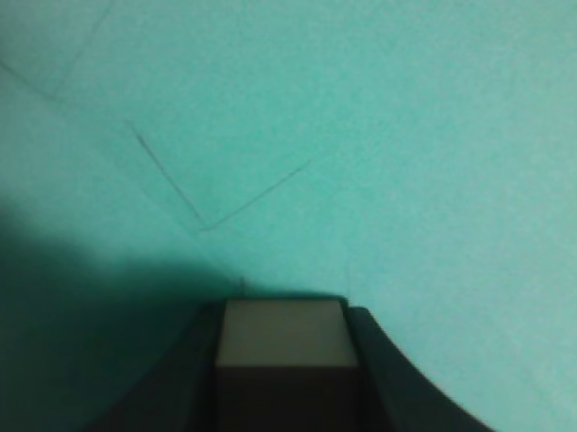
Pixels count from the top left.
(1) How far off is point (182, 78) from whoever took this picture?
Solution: 112 mm.
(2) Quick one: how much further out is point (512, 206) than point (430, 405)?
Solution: 50 mm.
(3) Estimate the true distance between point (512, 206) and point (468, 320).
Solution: 35 mm.
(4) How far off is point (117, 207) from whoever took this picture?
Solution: 118 mm.
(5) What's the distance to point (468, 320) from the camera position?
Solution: 135 mm.
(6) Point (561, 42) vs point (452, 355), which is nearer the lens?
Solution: Point (561, 42).
